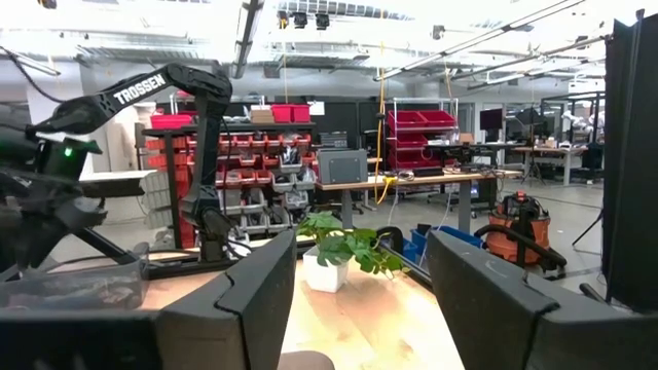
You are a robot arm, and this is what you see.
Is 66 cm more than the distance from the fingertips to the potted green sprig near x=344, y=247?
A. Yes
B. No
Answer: A. Yes
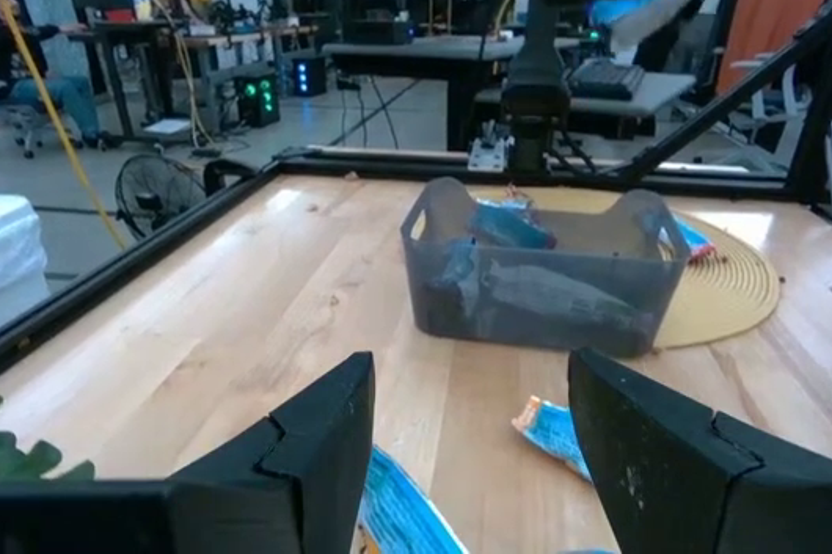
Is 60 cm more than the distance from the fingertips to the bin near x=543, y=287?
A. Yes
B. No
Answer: A. Yes
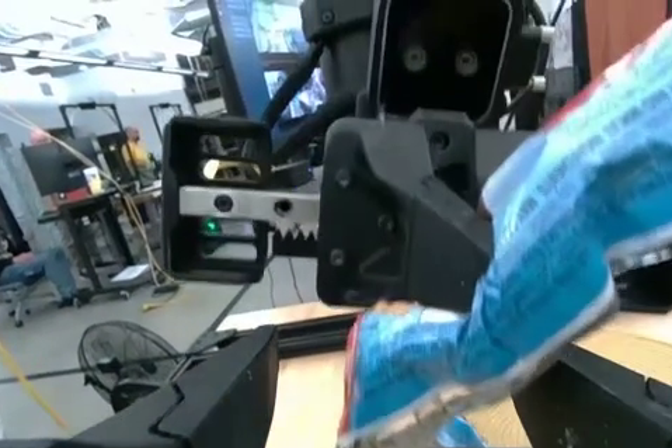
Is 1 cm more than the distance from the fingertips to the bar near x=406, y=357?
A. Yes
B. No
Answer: B. No
